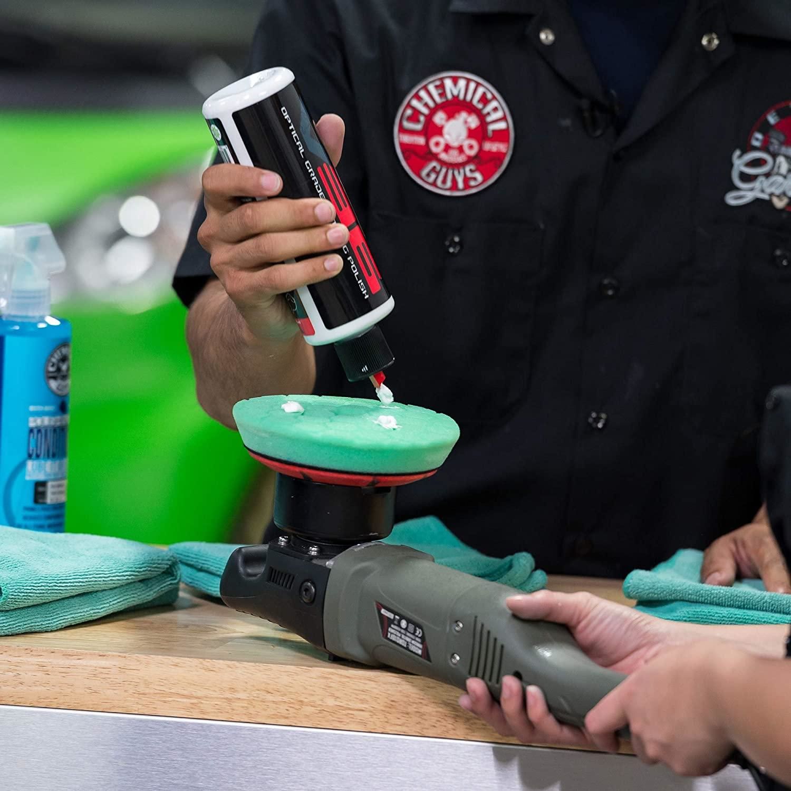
| true width of the gray power tool | 8 cm |
| the red backing plate length | 12 cm |
| approx. length of the green foam polishing pad | 14 cm |
